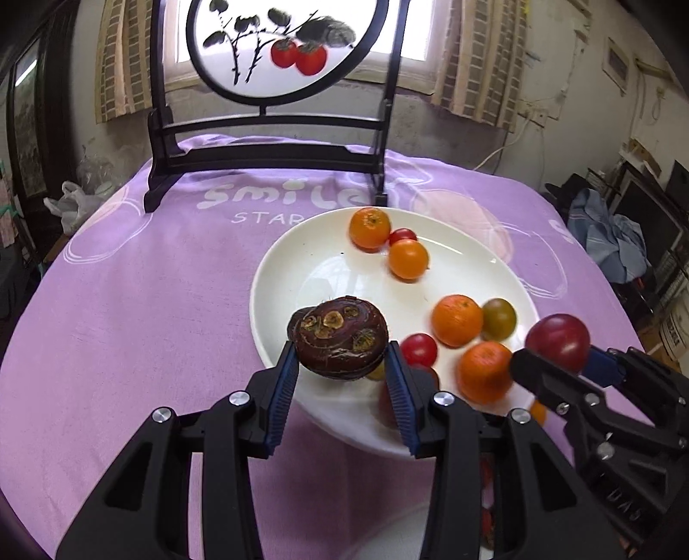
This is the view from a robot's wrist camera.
From the viewpoint of this photo, the point at 395,222 is 29.0cm away.
A string stretched from the point at 166,148 to the point at 262,483 would measure 45.0cm.
Of the point at 173,332 and the point at 166,148, the one with the larger depth is the point at 166,148.
Of the point at 262,483 and the point at 268,87, the one farther from the camera is the point at 268,87.
Seen from the camera, the point at 362,426 lies at a depth of 14.7cm.
From the viewpoint of this photo, the point at 365,371 is 10.9cm away.
